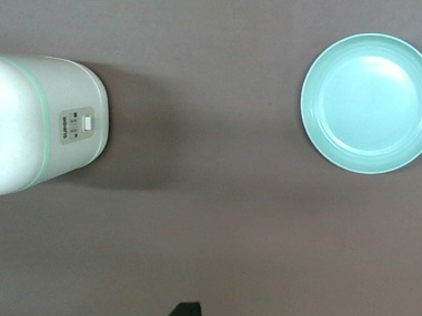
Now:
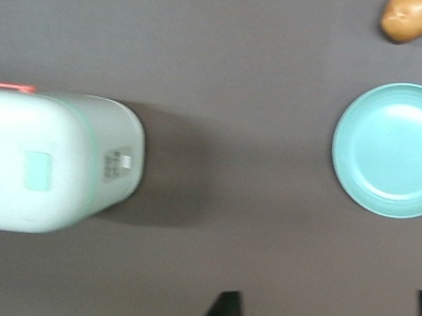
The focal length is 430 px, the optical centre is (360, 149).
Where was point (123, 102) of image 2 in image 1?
[84, 63]
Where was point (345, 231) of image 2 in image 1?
[318, 188]
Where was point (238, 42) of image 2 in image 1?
out of view
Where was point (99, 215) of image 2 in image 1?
[65, 178]
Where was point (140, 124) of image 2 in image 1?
[102, 85]
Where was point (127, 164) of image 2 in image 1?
[88, 126]
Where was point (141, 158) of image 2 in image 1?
[105, 119]
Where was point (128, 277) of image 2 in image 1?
[103, 241]
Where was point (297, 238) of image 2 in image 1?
[269, 198]
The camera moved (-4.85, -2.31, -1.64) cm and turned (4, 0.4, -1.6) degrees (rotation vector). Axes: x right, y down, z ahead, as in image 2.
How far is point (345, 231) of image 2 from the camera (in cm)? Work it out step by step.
In image 1: (318, 188)
Lens distortion: small
Without the rotation = (318, 188) rotated by (-4, -0.4, 1.6) degrees = (313, 217)
Shift in x = 313 - 345 = -32 px
Pixels from centre = 313 - 360 = -47 px
Depth = (focal length × move right - pixels from centre × move ahead) / shift = (430 × (-4.85) - (-47) × (-1.64)) / (-32) = (-2085.5 - 77.08) / (-32) = -2162.58 / (-32) = 67.6 cm
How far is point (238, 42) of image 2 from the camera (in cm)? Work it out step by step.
In image 1: out of view, so can't triangulate
Depth ≈ 63.4 cm
